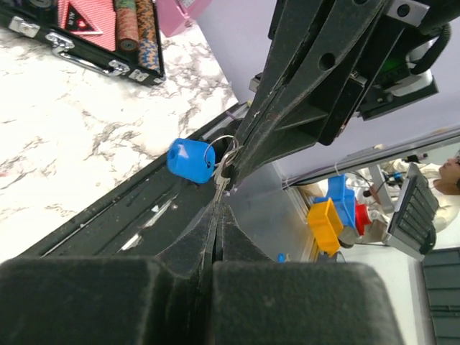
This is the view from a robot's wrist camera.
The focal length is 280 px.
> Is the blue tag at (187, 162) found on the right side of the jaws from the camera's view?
no
